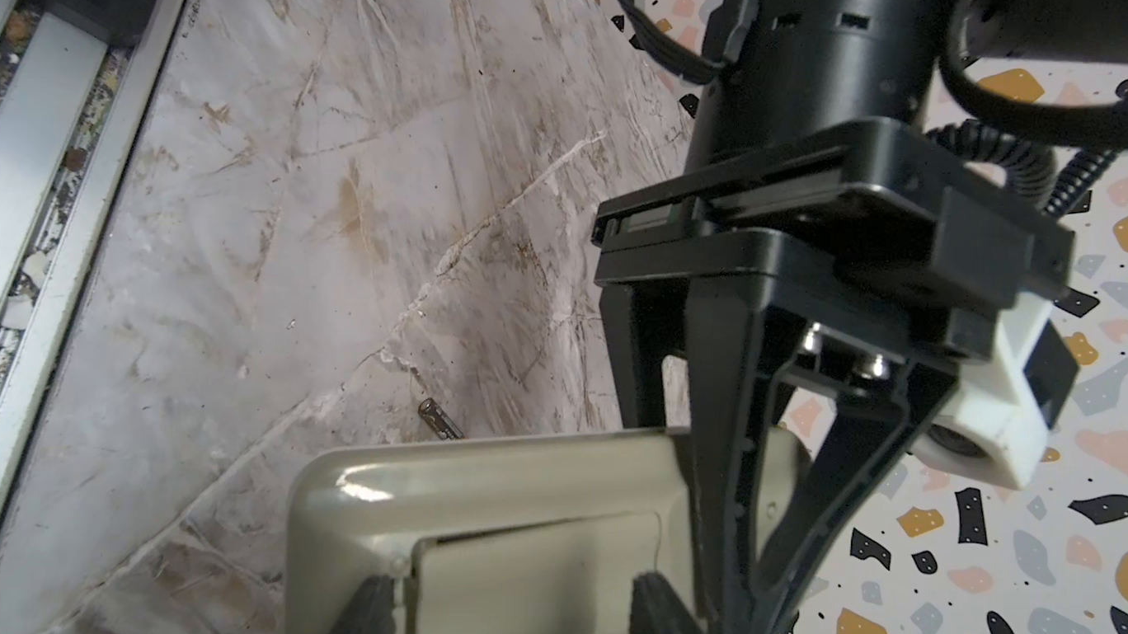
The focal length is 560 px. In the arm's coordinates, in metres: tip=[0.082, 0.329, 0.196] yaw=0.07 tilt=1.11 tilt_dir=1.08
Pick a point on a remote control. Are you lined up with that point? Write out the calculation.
Remote control: at (509, 509)
Spot straight below the gripper: (447, 598)
Gap right in the picture ≈ 0.010 m
Gap up in the picture ≈ 0.014 m
Picture right, in the arm's axes = (cos(yaw), sin(yaw)) = (cos(0.07), sin(0.07)) = (0.998, 0.070)
Picture up, in the arm's axes = (-sin(yaw), cos(yaw)) = (-0.070, 0.998)
Move = gap right × picture right + gap up × picture up = 0.010 × (0.998, 0.070) + 0.014 × (-0.070, 0.998) = (0.009, 0.015) m
Goal = tip + move = (0.082, 0.329) + (0.009, 0.015) = (0.091, 0.344) m
Length of the move = √(0.009² + 0.015²) = 0.017 m
Lined up (within 0.02 m)? 0.017 < 0.02, so yes
